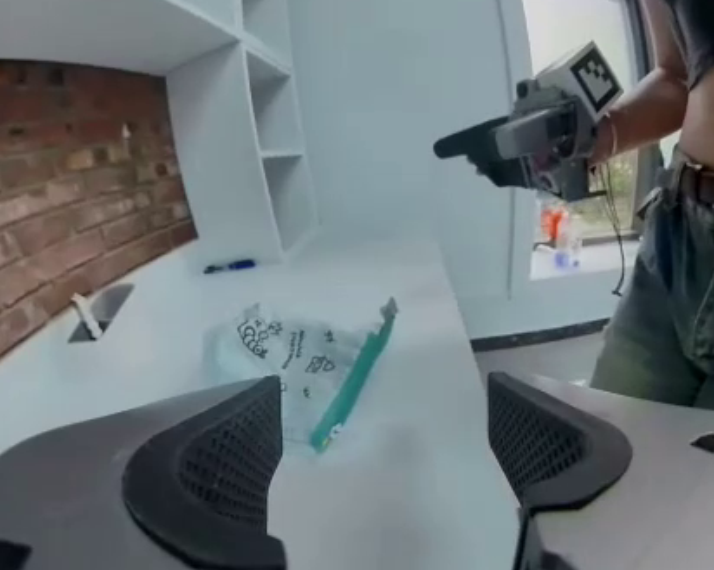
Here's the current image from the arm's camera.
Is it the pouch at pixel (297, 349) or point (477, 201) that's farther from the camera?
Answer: point (477, 201)
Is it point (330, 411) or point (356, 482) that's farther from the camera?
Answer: point (330, 411)
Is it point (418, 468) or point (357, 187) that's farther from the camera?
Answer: point (357, 187)
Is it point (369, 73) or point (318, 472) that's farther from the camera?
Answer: point (369, 73)
